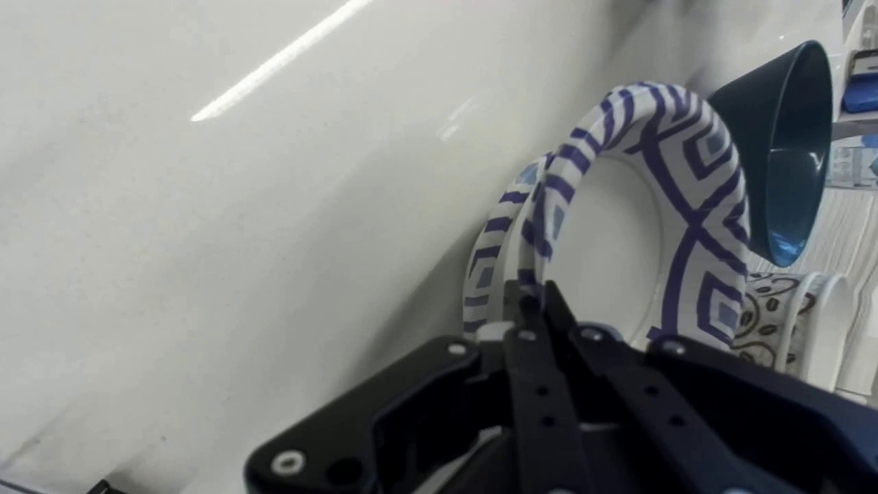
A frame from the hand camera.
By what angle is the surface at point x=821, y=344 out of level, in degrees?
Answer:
6
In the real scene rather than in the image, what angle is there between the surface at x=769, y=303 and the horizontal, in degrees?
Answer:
80
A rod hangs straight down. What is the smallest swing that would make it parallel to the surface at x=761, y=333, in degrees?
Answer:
10
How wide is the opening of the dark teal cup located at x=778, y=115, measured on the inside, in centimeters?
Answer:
15
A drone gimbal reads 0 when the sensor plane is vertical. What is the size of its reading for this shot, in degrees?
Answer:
48
